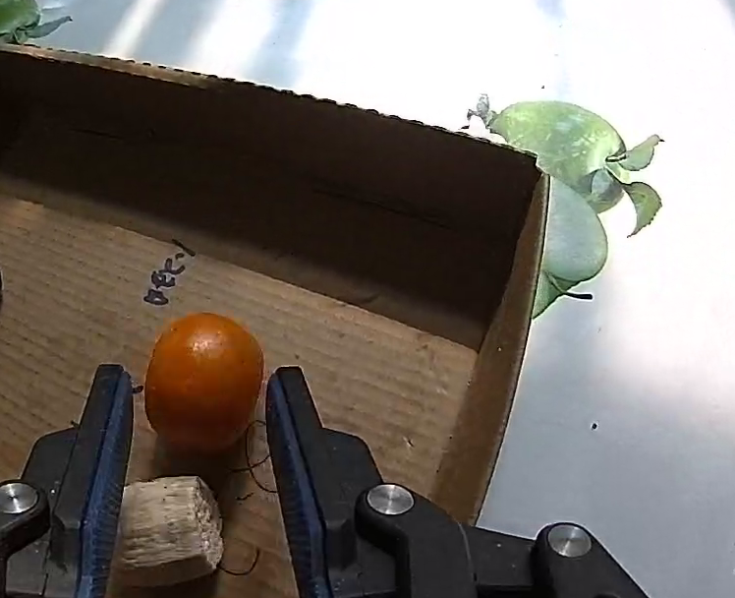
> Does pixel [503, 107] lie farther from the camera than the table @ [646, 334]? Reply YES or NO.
YES
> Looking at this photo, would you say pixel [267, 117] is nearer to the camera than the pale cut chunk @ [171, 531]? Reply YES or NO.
NO
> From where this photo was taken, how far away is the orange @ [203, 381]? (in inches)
Roughly 4.9 in
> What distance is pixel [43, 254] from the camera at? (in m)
Roughly 0.179 m
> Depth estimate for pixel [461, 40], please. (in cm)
Roughly 22.6 cm
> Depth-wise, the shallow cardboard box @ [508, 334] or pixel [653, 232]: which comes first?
The shallow cardboard box @ [508, 334]
